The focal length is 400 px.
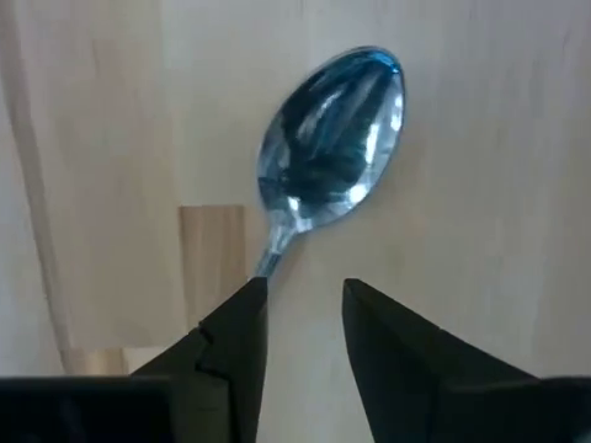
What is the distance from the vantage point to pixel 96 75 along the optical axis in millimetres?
115

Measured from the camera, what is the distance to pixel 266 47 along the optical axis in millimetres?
116

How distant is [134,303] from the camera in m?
0.132

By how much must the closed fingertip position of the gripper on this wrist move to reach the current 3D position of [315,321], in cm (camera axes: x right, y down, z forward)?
(0.4, 1.4, 2.7)

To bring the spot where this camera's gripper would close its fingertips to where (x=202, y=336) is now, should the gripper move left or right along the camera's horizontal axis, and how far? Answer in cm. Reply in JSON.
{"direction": "left", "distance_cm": 2.0}

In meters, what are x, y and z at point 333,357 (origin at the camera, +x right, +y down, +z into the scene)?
(0.013, 0.048, 0.142)

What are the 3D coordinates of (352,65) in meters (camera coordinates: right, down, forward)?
(0.016, -0.045, 0.117)

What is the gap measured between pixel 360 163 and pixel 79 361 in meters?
0.117

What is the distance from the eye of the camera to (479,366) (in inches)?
2.45

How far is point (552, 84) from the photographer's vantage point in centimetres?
12.9

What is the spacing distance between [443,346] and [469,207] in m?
0.076

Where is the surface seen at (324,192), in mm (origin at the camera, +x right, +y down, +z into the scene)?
(9, -9, 123)

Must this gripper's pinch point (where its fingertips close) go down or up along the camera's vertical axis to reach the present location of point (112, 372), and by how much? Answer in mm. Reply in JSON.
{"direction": "down", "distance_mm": 33}

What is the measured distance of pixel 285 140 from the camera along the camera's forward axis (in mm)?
120

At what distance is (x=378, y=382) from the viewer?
0.081m

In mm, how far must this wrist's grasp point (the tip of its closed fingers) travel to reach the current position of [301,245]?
24

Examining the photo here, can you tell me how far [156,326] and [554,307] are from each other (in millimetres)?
141

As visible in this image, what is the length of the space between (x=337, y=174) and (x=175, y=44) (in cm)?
6.1

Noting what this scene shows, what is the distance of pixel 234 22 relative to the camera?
0.114m

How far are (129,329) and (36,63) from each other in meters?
0.089

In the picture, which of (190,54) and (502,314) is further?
(502,314)

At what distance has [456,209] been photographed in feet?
0.437

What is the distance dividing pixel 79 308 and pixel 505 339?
0.496 feet
